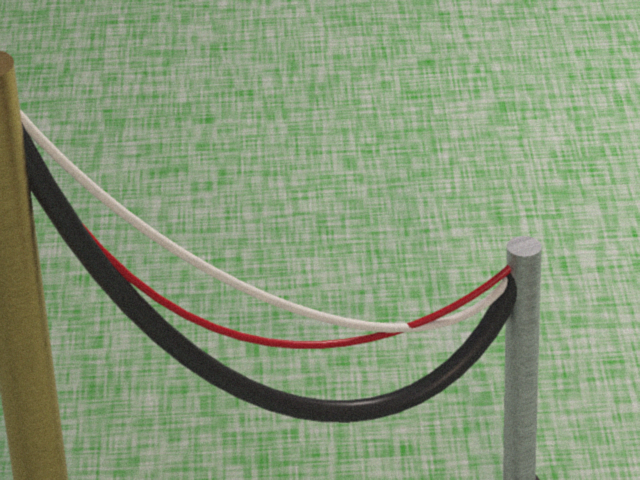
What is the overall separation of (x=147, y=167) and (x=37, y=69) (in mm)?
176

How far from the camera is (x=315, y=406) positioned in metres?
1.237

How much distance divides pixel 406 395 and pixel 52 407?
216 millimetres

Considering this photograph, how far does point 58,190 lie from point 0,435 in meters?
0.404

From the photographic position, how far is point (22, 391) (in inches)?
44.61

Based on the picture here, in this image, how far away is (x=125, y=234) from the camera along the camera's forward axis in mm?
1635

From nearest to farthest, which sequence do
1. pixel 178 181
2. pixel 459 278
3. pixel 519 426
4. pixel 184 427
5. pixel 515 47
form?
pixel 519 426, pixel 184 427, pixel 459 278, pixel 178 181, pixel 515 47

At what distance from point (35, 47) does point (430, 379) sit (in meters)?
0.697

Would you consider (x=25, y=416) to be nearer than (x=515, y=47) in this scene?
Yes

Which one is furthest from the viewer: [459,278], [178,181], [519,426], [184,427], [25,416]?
[178,181]

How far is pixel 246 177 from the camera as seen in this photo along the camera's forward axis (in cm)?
168.9

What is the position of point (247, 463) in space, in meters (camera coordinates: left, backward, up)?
(0.045, -1.427, -0.140)

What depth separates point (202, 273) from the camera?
1.593m

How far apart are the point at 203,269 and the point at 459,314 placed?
16.9 centimetres

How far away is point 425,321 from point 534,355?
7.8 cm

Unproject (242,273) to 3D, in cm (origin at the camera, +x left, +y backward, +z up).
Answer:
(5.4, -159.1, -2.3)

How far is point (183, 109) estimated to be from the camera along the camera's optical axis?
1.769m

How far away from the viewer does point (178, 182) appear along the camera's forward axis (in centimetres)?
168.7

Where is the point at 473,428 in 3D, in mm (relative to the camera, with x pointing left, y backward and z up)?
(-97, -1447, -120)

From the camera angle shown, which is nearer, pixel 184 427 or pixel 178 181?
pixel 184 427

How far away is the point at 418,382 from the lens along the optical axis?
1.268 meters

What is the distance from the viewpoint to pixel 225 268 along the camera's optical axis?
1.597 m
